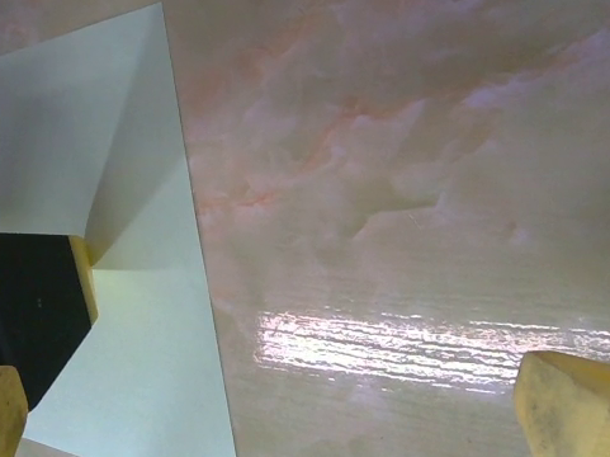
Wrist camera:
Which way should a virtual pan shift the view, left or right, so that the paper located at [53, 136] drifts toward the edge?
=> Right
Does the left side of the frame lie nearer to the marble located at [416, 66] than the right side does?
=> No
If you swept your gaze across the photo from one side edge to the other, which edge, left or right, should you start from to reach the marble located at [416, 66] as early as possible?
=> Right
